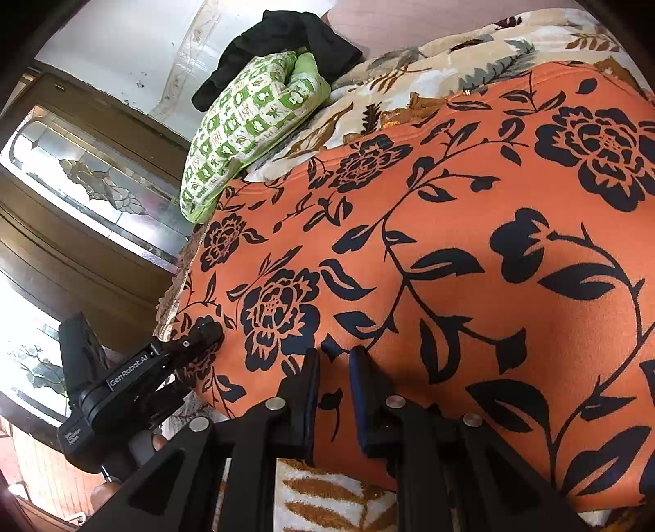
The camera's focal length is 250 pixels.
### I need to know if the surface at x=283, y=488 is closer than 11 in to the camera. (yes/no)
Yes

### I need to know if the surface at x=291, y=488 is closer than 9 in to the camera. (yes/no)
Yes

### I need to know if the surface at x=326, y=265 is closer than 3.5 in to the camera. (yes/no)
No

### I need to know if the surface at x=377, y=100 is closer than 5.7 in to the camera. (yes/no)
No

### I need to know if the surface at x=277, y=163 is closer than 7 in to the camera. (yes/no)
No

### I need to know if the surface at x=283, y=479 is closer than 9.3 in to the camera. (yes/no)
Yes

